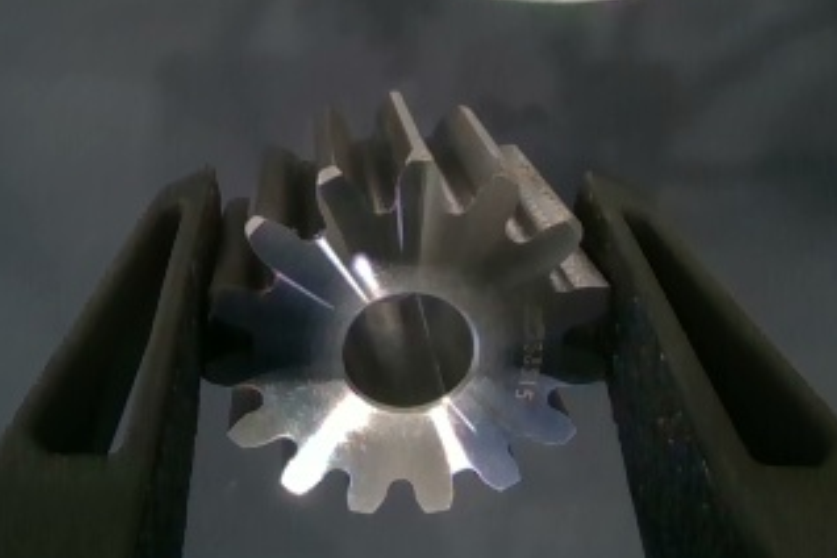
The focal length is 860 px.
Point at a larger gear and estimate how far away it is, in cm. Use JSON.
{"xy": [419, 304], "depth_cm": 10.4}
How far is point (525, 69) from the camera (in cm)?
18.0
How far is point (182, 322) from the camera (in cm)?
9.1
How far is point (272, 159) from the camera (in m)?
0.11
